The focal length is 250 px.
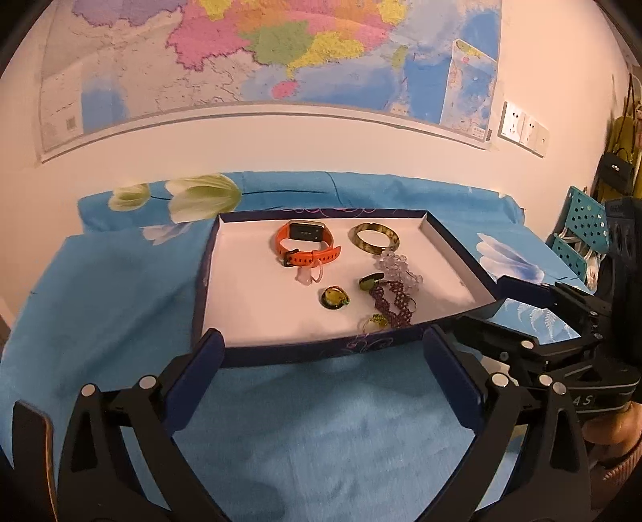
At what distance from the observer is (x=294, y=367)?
17.4 cm

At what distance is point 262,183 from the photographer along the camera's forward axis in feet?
1.172

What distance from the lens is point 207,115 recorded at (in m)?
0.288

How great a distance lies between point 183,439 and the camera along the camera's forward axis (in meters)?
0.112

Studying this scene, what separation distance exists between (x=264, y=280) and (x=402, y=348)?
0.145 meters

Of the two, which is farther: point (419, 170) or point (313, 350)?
point (419, 170)

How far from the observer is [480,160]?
0.429m

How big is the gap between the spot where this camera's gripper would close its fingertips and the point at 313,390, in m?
0.067

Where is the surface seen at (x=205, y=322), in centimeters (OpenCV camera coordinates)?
(-10.1, 5.5, 19.2)

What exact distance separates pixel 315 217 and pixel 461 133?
0.351 meters

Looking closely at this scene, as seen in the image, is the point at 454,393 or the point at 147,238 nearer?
the point at 454,393

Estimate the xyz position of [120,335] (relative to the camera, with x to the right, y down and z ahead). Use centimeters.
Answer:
(-18.3, 6.8, 15.9)

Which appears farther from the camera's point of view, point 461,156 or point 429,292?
point 461,156

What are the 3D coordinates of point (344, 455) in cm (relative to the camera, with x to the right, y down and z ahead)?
(1.4, 12.7, 12.3)

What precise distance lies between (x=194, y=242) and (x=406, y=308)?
0.253 meters

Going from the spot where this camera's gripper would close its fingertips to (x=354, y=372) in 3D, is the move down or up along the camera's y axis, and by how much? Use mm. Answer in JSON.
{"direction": "down", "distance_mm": 52}

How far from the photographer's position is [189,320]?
19.0 centimetres

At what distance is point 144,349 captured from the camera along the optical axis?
6.20 inches

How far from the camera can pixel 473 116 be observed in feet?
1.187

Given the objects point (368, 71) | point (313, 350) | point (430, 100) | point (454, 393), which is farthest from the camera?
point (430, 100)

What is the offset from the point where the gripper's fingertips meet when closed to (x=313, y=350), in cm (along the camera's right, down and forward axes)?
(-0.6, 3.0, 3.6)

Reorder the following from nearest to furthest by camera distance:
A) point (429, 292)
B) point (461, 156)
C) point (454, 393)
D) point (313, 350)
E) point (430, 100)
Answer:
point (454, 393), point (313, 350), point (429, 292), point (430, 100), point (461, 156)

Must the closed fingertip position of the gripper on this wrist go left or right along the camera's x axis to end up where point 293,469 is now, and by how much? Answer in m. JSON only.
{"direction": "left", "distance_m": 0.018}

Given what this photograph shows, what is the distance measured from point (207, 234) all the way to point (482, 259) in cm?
38.8

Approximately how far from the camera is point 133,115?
0.245 metres

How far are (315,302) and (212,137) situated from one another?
28.7 cm

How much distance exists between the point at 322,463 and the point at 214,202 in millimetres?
360
